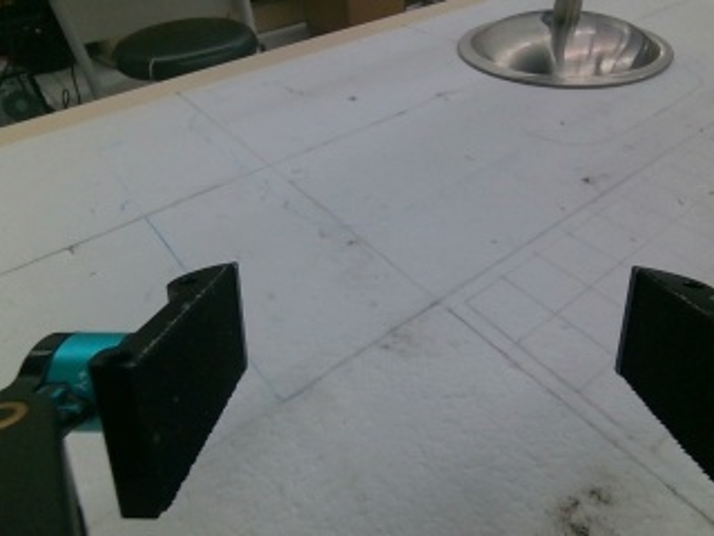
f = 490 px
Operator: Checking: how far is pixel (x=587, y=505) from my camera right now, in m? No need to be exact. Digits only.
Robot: 0.12
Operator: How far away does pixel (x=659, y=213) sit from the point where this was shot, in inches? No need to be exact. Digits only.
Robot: 8
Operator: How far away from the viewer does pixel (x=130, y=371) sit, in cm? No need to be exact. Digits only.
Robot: 7
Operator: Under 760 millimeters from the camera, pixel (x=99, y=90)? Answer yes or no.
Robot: no
